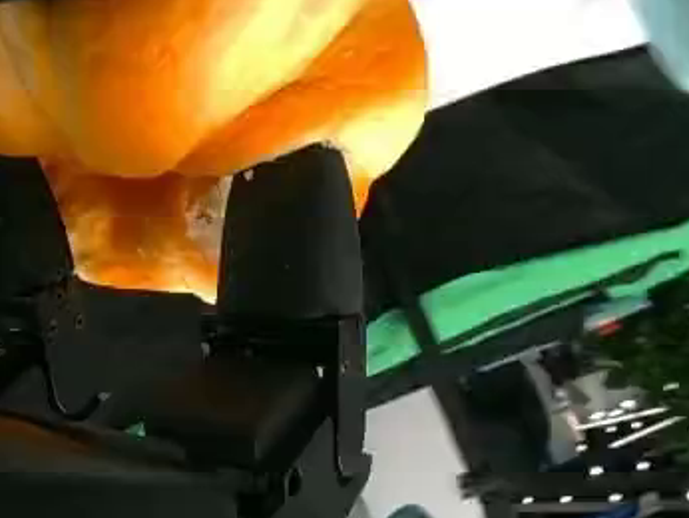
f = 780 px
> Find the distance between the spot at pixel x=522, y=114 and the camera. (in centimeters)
77
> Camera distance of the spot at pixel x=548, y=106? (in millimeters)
781
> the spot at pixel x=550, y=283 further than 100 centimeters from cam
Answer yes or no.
no
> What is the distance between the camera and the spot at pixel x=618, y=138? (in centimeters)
82
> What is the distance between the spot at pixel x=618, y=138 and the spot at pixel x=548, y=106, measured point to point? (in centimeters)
9
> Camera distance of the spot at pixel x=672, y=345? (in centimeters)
375
